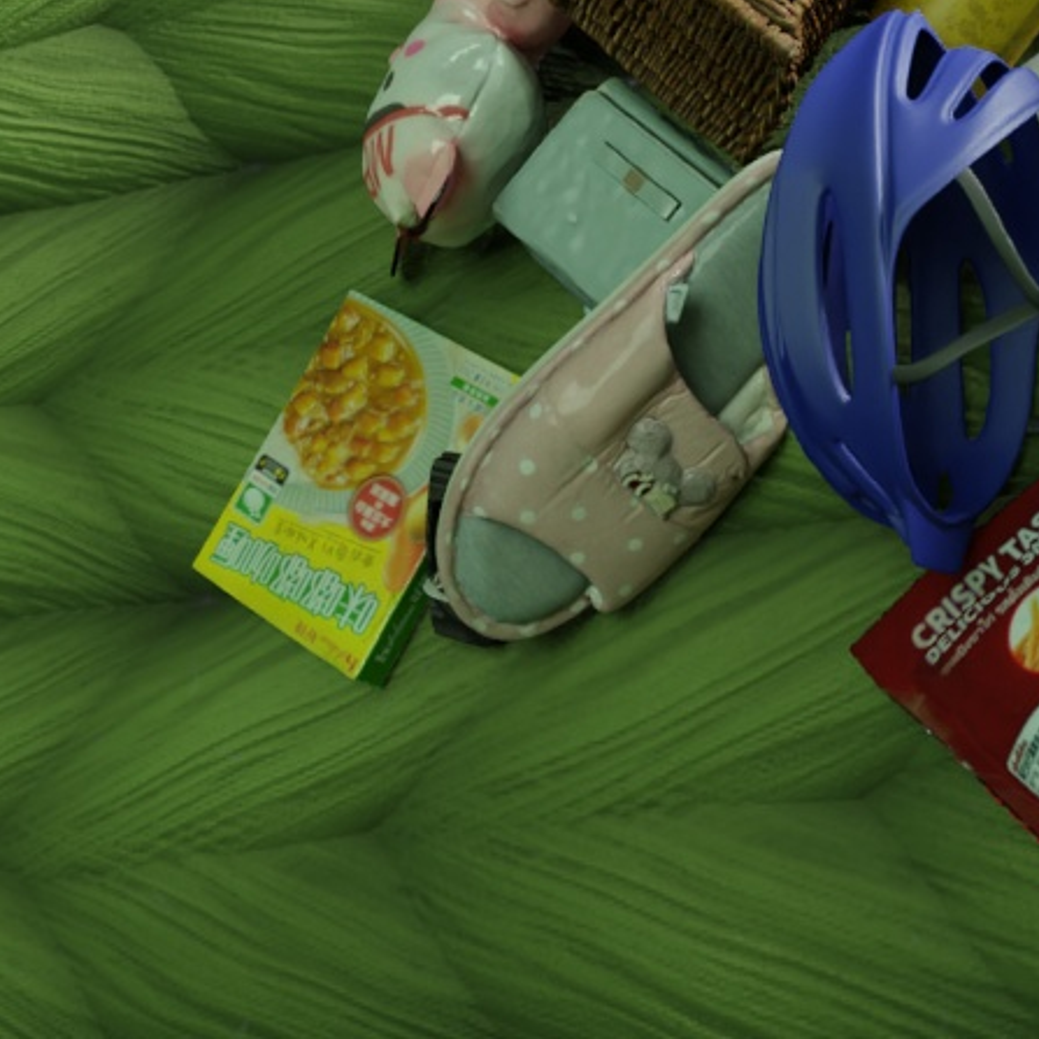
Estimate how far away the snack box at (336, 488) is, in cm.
108.3
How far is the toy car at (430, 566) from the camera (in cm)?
101.4
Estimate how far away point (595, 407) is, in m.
0.941
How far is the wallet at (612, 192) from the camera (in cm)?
104.0
